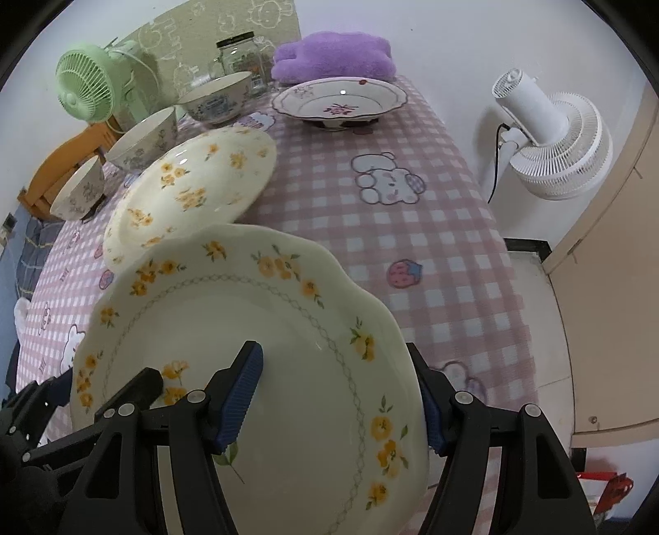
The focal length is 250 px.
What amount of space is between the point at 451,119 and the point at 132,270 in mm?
693

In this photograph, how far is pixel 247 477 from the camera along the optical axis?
0.098 meters

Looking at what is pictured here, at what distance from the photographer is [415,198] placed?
0.202 meters

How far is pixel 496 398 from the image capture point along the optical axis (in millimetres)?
121

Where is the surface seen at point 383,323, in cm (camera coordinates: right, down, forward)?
(2.1, 1.6, 9.5)

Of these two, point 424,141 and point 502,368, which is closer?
point 502,368

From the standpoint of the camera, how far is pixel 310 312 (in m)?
0.118

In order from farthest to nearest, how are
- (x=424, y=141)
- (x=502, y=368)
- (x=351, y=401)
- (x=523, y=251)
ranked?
1. (x=523, y=251)
2. (x=424, y=141)
3. (x=502, y=368)
4. (x=351, y=401)

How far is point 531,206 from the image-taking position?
2.356ft

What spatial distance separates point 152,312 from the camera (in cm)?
13.8

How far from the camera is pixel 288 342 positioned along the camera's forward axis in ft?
0.398

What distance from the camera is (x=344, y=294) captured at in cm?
10.7

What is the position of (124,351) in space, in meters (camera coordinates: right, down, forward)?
(-0.138, 0.047, 0.127)

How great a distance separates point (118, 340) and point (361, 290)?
0.163 metres

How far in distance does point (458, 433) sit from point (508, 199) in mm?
962

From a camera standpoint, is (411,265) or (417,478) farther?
(411,265)

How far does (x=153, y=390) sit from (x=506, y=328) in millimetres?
227
